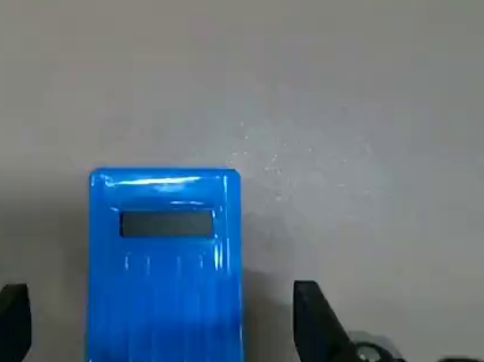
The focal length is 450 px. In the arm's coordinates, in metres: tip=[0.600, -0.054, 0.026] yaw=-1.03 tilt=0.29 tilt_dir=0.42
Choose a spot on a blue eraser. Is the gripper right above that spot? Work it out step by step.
Blue eraser: pixel (166, 278)
Spot straight below the gripper: (165, 286)
Error right in the image ≈ 0.001 m
Error up in the image ≈ 0.005 m
Image right, in the arm's axes = (cos(yaw), sin(yaw)) = (cos(-1.03), sin(-1.03)) = (0.515, -0.857)
Image up, in the arm's axes = (-sin(yaw), cos(yaw)) = (0.857, 0.515)
Move = error right × image right + error up × image up = 0.001 × (0.515, -0.857) + 0.005 × (0.857, 0.515) = (0.005, 0.002) m
New position = tip + move = (0.600, -0.054) + (0.005, 0.002) = (0.605, -0.052) m
Distance to move = √(0.005² + 0.002²) = 0.005 m
Lined up (within 0.02 m)? 0.005 < 0.02, so yes
